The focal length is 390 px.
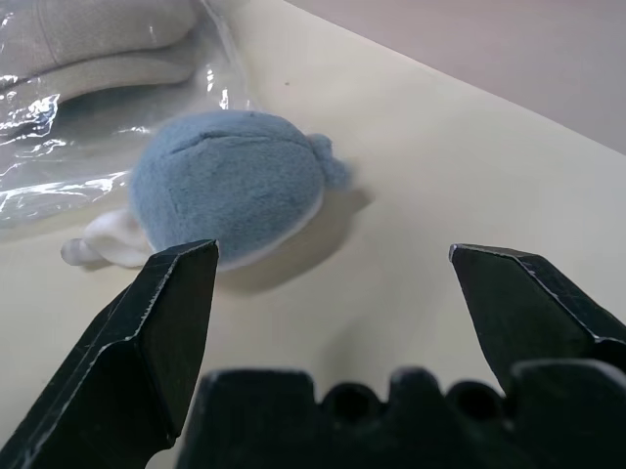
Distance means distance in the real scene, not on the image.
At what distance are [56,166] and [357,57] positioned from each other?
0.734 feet

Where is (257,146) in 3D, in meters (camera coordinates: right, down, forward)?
(-0.020, -0.035, 0.155)

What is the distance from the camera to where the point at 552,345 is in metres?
0.07

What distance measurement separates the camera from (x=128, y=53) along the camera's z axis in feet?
0.80

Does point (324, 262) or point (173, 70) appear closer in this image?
point (324, 262)

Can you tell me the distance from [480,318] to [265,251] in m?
0.09

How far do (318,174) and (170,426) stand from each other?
0.12 meters

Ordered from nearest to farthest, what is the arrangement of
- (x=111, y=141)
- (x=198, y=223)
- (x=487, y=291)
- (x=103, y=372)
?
(x=103, y=372), (x=487, y=291), (x=198, y=223), (x=111, y=141)

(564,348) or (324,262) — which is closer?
(564,348)

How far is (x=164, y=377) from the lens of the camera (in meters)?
0.06

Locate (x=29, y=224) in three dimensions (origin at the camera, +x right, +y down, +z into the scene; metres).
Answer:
(-0.148, -0.005, 0.202)

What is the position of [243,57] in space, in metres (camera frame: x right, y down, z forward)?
(-0.050, -0.137, 0.297)

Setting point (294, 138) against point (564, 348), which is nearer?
point (564, 348)

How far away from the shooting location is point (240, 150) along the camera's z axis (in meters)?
0.15

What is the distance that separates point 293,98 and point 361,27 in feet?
0.40

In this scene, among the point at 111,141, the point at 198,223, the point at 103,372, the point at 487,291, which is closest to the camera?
the point at 103,372

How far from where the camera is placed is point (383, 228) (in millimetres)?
192

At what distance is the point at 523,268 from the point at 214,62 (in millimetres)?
272

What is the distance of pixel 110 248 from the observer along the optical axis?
0.18 m

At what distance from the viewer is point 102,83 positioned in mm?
230

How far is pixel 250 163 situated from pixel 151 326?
101 mm

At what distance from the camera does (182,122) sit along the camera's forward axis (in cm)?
15.8

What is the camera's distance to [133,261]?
177 mm
